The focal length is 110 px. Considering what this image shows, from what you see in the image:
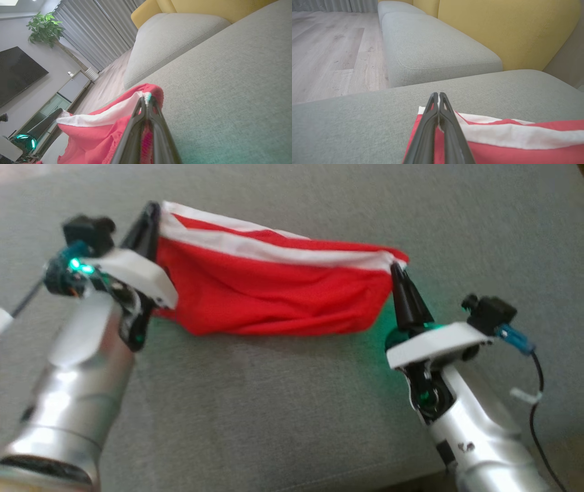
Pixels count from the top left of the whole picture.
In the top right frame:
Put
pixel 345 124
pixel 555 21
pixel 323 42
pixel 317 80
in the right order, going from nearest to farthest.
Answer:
pixel 345 124, pixel 555 21, pixel 317 80, pixel 323 42

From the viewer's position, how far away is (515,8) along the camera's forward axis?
1.757 feet

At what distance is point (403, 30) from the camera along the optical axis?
0.651 m

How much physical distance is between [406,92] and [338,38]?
1635 millimetres

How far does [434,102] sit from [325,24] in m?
2.482

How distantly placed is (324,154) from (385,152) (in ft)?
0.252

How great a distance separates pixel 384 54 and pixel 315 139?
1.113 metres

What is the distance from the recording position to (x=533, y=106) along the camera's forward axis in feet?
0.833

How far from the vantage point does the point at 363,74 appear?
84.5cm

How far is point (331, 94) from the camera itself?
0.663 metres

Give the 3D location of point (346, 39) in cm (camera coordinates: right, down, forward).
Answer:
(-108.8, -56.5, 127.9)

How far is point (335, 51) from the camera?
1040 mm

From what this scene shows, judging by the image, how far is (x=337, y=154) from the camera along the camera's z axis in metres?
0.135

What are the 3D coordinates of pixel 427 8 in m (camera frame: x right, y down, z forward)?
(-0.144, -1.068, 1.482)

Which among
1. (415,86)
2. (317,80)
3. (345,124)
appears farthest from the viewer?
(317,80)

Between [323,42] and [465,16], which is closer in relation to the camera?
[465,16]

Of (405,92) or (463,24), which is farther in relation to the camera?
(463,24)

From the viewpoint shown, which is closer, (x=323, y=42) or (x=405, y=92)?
(x=405, y=92)

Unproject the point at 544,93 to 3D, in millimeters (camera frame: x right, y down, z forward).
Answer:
(309, 18, 313)

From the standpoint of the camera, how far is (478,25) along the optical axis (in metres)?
0.756

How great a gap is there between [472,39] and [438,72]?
17.28 inches

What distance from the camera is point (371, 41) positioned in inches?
52.16

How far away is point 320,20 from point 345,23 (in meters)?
0.505
